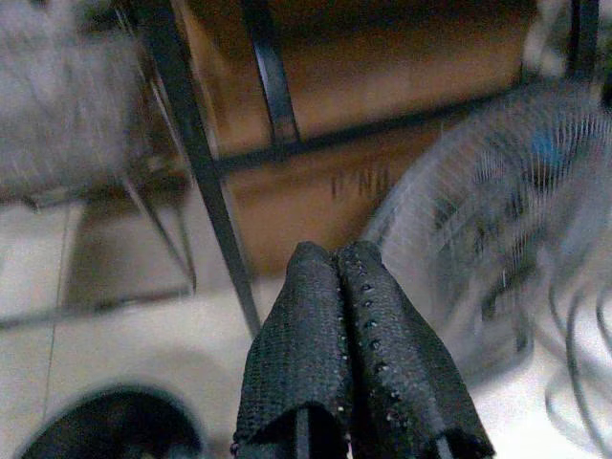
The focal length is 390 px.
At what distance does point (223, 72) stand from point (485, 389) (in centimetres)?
66.8

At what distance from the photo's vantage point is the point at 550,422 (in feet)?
2.14

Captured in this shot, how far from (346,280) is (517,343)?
0.70 metres

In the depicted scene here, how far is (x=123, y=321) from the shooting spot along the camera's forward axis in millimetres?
851

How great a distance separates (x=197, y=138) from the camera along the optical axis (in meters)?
0.40

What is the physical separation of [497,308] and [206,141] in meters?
0.40

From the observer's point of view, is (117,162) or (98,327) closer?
(117,162)

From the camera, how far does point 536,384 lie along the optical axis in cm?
68.3

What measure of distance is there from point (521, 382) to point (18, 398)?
0.95 meters

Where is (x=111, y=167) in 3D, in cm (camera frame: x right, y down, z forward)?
(-29.1, -8.4, 57.9)

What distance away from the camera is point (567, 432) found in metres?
0.64

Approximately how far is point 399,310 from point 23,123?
2.310 ft

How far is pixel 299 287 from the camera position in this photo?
0.07 m

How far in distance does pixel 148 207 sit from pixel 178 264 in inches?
9.73

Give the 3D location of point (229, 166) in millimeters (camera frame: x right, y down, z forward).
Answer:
(-87, -65, 437)

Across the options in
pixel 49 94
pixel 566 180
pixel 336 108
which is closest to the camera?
pixel 566 180

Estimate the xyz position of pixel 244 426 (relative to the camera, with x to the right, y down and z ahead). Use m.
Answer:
(-0.009, 0.029, 0.056)

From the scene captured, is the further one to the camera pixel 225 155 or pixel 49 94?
pixel 49 94

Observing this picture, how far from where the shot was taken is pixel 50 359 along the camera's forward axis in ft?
2.65

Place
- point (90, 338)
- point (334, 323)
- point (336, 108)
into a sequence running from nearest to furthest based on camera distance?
point (334, 323)
point (336, 108)
point (90, 338)

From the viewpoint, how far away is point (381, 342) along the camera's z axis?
61 mm

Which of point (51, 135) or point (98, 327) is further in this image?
point (98, 327)

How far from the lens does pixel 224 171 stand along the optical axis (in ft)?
1.44
